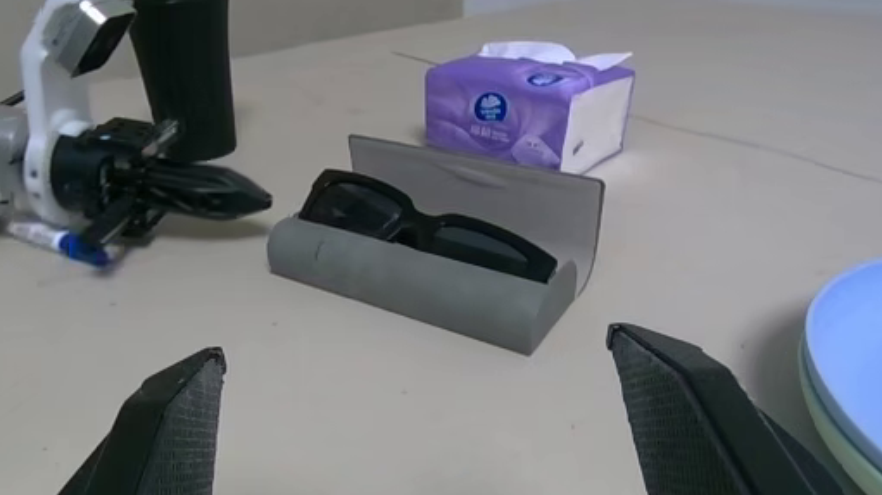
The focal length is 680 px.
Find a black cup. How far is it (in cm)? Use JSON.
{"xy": [178, 31], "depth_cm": 47.4}
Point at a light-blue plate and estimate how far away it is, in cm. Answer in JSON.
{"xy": [865, 321], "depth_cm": 27.5}
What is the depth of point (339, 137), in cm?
56.4
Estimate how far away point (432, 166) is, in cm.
37.6
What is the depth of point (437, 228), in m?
0.349
